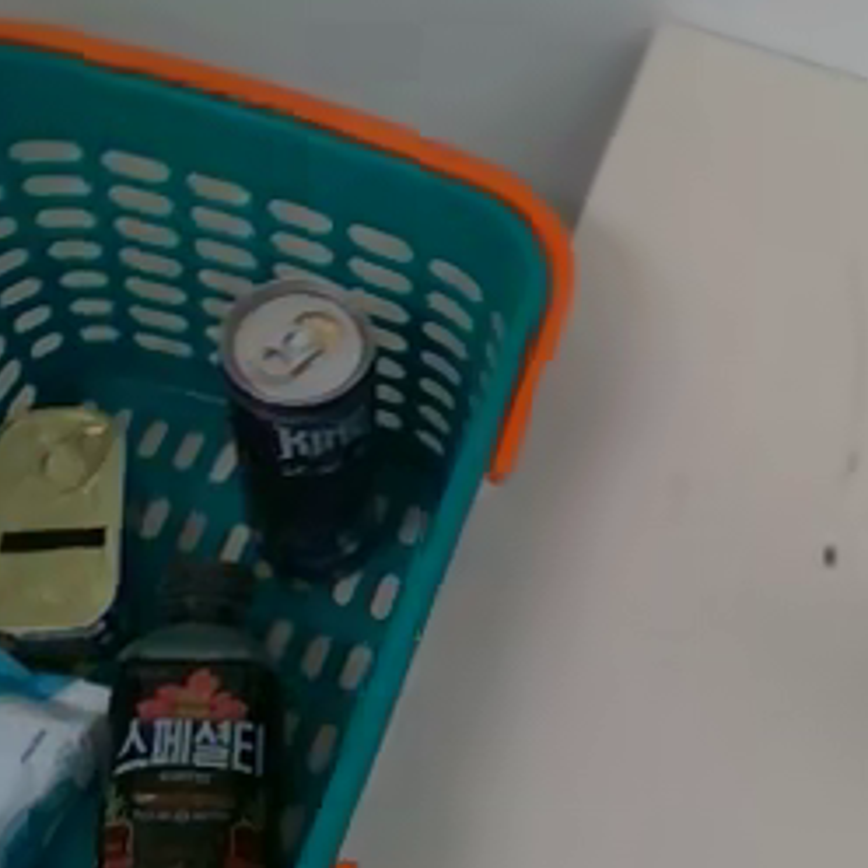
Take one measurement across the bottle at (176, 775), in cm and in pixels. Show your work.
Physical span ~ 6.2 cm
Endpoints: (108, 773), (280, 779)
Span in the image = sqrt((280 - 108)**2 + (779 - 773)**2) = 172 px
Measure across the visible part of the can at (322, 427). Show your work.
Physical span ~ 5.0 cm
Endpoints: (232, 427), (372, 427)
Span in the image = 372 - 232 = 140 px
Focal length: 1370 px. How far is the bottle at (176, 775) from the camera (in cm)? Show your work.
Depth = focal length * physical span / span in the image = 1370 * 6.2 / 172 = 49.4 cm
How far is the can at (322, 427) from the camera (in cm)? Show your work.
Depth = focal length * physical span / span in the image = 1370 * 5.0 / 140 = 48.9 cm
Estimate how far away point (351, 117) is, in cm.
49.8
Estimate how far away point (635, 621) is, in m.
0.47
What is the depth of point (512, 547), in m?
0.47
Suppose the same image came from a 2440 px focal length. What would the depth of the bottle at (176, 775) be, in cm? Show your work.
Depth = focal length * physical span / span in the image = 2440 * 6.2 / 172 = 88.0 cm
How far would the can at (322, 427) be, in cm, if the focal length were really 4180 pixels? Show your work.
Depth = focal length * physical span / span in the image = 4180 * 5.0 / 140 = 149.3 cm
